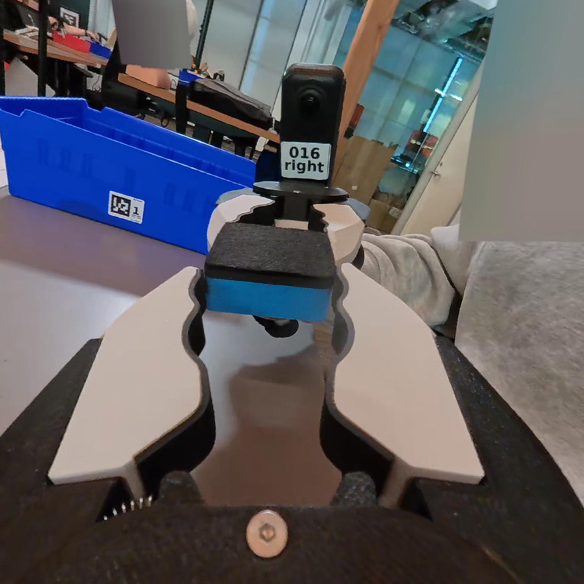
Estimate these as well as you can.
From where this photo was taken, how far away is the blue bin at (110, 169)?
38.0 cm

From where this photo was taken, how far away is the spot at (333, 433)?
7.3 cm

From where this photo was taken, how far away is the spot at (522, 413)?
26.4 cm

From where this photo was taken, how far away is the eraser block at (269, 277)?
12.6 cm

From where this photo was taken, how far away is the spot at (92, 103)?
302.0 cm

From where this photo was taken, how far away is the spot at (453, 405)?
7.5 cm

